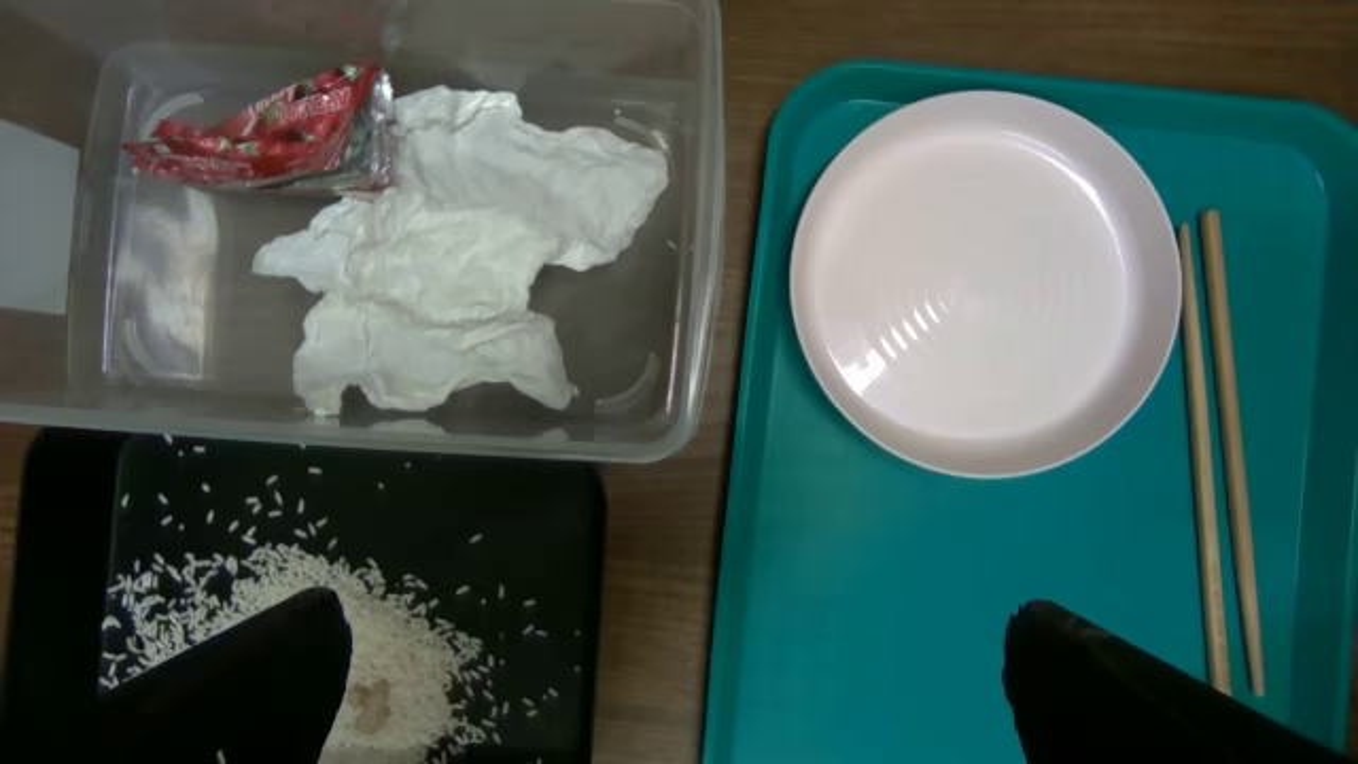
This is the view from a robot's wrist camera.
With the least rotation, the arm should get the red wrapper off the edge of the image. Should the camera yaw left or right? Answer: right
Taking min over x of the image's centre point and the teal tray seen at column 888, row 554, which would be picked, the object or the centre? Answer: the centre
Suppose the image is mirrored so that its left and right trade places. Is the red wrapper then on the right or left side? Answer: right
